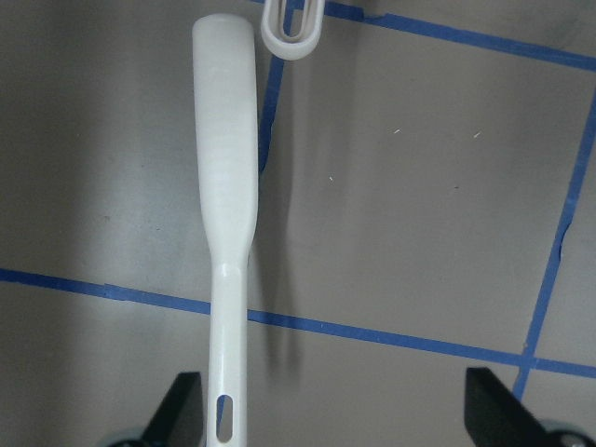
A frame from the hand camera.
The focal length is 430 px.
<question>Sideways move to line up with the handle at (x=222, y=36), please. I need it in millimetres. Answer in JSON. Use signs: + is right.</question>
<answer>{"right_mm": -59}</answer>
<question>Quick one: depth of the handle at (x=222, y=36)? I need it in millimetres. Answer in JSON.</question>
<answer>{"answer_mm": 257}</answer>
